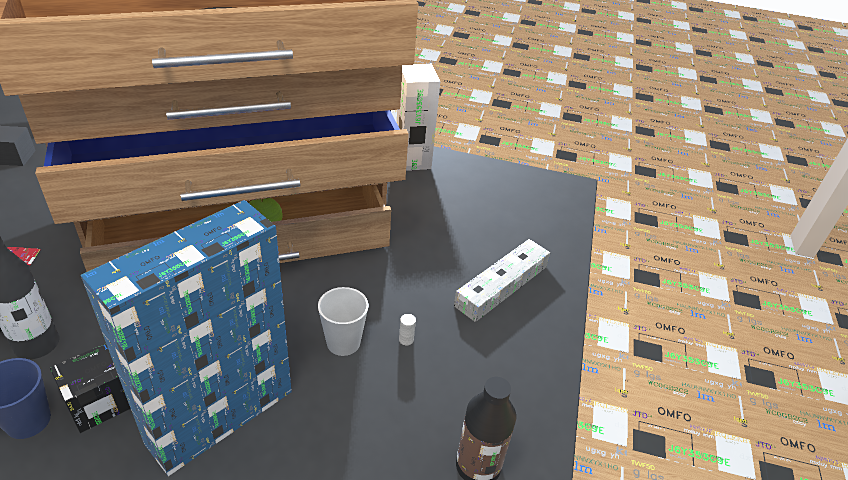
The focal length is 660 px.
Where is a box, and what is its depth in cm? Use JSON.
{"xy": [419, 113], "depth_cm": 125.4}
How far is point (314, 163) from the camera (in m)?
0.913
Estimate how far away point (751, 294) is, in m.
2.493
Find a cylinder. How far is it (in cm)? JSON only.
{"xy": [407, 329], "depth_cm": 97.3}
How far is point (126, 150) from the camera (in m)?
0.982
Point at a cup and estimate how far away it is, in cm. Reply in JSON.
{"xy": [343, 310], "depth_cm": 98.5}
